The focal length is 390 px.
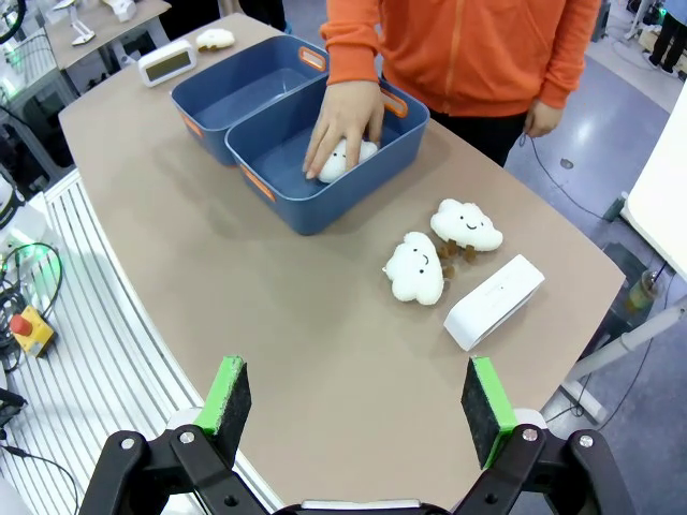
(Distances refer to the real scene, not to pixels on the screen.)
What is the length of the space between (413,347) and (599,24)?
384.9cm

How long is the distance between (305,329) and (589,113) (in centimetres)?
254.3

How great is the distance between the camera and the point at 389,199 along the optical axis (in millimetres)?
600

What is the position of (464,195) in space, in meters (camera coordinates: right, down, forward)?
(0.192, -0.112, 0.602)

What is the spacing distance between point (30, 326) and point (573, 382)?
65.52 inches

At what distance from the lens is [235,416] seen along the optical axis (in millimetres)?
113

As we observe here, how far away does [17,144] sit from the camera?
1726 millimetres

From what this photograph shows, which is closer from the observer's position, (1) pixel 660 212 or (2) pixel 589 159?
(1) pixel 660 212

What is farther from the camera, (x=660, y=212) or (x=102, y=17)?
(x=102, y=17)

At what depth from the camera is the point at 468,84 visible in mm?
658

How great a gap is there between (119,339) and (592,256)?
2.806 feet

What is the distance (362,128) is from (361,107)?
0.03 m

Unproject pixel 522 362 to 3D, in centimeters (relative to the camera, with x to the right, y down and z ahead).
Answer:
(23.6, 12.9, 47.1)

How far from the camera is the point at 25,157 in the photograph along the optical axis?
1708mm

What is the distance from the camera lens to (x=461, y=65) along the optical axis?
2.055 feet

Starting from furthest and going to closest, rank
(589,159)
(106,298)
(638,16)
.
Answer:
(638,16), (589,159), (106,298)

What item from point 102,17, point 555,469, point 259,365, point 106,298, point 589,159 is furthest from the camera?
point 589,159

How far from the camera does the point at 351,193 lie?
549mm

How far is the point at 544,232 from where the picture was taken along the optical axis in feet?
1.86

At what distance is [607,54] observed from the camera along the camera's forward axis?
2545 mm

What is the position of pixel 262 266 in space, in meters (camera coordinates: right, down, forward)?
(-0.118, 0.002, 0.549)

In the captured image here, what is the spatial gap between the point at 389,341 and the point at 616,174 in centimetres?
208.9
